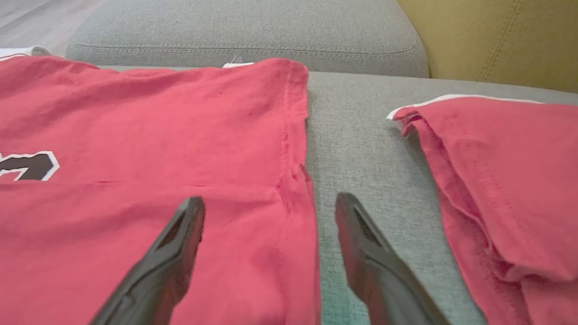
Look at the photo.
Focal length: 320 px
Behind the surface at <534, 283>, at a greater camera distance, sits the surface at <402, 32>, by 35.8 centimeters.
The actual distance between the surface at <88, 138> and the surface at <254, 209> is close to 12.0 centimeters.
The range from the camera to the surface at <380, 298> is 7.4 centimeters.
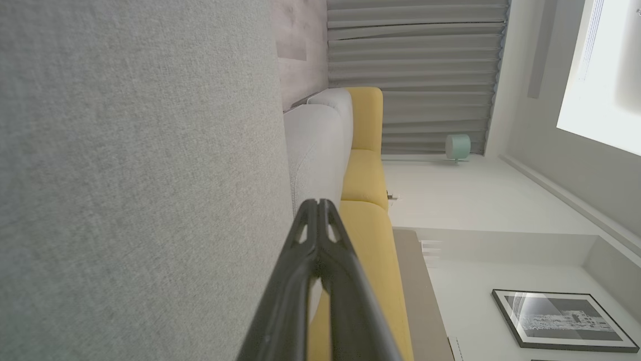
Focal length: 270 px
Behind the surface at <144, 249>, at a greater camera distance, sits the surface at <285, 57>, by 149.0 centimeters.
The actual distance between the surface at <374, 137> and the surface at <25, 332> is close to 286.9 centimeters.
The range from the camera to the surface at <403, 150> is 376.3 centimeters.
